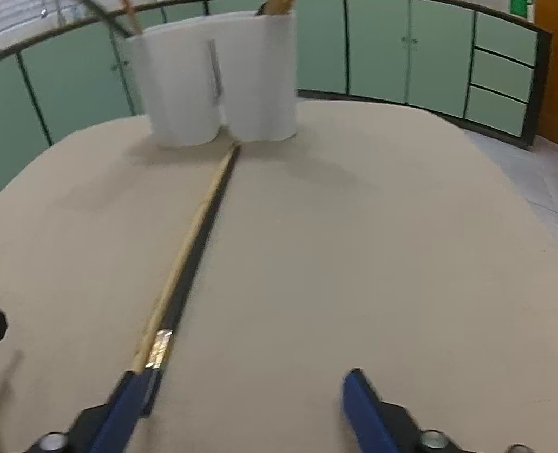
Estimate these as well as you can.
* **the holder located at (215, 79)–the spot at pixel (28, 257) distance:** 21.7 centimeters
